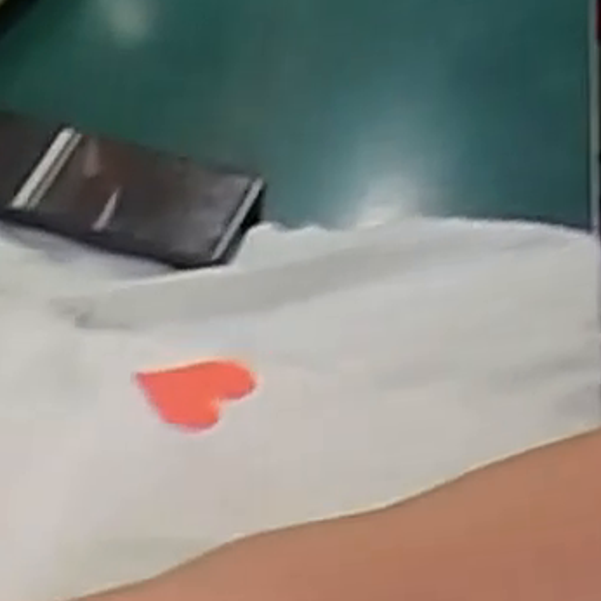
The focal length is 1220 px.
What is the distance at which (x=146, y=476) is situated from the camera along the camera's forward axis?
0.457 m

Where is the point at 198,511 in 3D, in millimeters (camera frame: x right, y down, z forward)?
(-36, 75, 444)

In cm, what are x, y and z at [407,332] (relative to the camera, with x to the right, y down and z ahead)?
(4.6, 1.3, 52.5)

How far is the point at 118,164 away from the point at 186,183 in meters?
0.035

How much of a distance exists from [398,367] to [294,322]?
0.049m

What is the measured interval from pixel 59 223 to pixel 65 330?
0.249 feet

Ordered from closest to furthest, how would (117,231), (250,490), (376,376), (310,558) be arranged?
(310,558), (250,490), (376,376), (117,231)

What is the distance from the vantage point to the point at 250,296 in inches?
20.75

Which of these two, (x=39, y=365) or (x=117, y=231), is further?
(x=117, y=231)

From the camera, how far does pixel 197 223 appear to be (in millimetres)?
571

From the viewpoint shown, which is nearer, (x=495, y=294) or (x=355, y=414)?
(x=355, y=414)

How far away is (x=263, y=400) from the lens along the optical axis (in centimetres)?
48.5

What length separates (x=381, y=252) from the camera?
554 mm

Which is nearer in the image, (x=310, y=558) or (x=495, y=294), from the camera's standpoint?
(x=310, y=558)

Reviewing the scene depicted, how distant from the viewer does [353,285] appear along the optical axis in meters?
0.543

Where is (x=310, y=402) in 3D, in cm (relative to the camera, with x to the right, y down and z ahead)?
(0.4, 4.0, 48.9)

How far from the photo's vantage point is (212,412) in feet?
1.579

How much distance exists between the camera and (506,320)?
53.6 centimetres

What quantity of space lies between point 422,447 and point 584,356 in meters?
0.088

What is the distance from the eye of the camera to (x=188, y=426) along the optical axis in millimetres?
476

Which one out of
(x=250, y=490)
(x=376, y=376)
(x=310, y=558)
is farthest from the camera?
(x=376, y=376)

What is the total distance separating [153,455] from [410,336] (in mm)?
127

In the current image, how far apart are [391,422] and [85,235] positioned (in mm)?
171
